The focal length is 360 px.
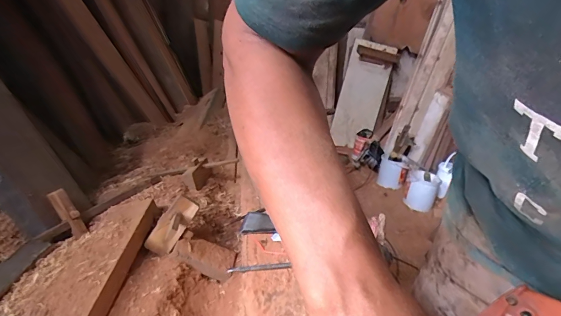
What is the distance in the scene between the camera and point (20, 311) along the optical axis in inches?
24.37

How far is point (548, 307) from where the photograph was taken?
11.25 inches

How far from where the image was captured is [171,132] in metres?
1.64

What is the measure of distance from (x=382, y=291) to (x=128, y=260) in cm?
60.3

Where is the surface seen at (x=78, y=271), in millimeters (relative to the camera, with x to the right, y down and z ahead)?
(-369, 207, 656)

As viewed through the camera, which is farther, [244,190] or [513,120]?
[244,190]

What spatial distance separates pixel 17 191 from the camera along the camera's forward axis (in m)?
0.81

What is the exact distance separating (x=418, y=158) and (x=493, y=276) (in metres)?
2.13

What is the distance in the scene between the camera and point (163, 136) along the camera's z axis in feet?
5.11

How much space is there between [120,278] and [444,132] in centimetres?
225.1

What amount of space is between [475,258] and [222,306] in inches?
18.53

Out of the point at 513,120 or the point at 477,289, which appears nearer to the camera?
the point at 513,120

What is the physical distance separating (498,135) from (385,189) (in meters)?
2.23

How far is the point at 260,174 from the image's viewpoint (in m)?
0.28

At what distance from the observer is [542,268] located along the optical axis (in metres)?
0.38

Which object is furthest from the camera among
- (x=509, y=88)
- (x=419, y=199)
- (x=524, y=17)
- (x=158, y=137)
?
(x=419, y=199)

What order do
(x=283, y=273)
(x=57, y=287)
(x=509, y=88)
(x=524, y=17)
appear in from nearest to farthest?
(x=524, y=17), (x=509, y=88), (x=283, y=273), (x=57, y=287)

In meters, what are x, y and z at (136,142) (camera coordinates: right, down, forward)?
(-0.625, -0.068, 1.557)

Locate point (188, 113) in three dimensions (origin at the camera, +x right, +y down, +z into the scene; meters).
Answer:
(-0.482, -0.231, 1.882)

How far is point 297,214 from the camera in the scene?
25.6 centimetres

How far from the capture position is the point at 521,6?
0.19m

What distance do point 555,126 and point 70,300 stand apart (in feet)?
2.24

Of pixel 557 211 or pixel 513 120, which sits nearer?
pixel 513 120
